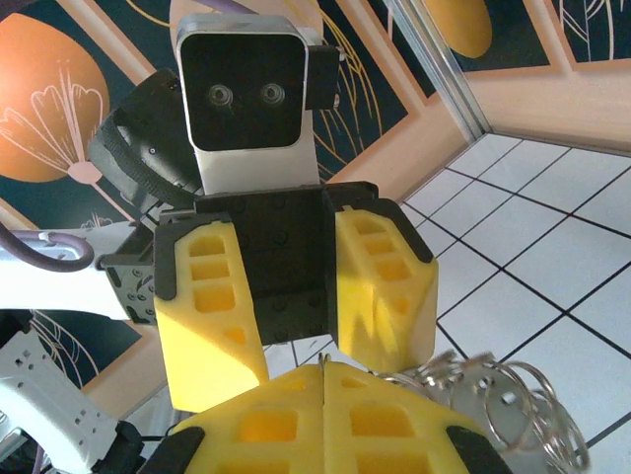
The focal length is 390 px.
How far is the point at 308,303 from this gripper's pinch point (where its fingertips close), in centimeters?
8.1

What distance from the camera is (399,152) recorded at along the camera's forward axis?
2.517ft

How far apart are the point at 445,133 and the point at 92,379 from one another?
35.10 inches

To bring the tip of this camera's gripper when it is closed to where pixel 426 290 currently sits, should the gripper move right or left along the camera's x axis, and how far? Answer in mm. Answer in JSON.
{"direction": "right", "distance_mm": 30}

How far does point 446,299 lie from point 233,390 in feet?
1.416

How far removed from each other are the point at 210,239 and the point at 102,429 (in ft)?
1.615

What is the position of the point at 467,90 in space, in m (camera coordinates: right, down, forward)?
(0.282, -0.278, 0.716)

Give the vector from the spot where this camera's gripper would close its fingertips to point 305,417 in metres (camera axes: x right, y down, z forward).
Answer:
(-0.004, -0.004, -0.026)

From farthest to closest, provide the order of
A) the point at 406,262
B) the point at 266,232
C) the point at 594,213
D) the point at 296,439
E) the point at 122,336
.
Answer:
the point at 122,336, the point at 594,213, the point at 266,232, the point at 406,262, the point at 296,439

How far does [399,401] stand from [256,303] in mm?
103

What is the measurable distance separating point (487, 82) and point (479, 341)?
459 mm

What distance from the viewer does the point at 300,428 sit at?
0.064 meters

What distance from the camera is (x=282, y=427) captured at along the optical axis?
0.071m

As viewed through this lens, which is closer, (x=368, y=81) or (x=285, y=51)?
(x=285, y=51)

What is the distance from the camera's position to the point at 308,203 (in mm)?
161

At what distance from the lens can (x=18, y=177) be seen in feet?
2.174

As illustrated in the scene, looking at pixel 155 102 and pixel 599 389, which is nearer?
pixel 155 102

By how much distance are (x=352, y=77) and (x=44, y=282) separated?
1.965 feet

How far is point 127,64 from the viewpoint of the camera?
2.077ft

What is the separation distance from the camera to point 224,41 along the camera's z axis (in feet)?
0.419

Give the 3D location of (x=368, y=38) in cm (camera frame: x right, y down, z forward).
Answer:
(9.4, -35.8, 68.3)

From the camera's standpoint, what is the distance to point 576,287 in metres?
0.381

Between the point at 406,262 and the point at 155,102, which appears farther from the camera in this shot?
the point at 155,102

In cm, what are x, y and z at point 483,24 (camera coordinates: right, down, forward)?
(24.3, -31.2, 55.6)

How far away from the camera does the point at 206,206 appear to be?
15.0cm

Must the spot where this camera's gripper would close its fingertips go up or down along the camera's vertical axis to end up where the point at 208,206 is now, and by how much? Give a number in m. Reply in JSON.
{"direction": "up", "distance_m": 0.048}

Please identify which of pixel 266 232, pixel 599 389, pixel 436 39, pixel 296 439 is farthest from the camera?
pixel 436 39
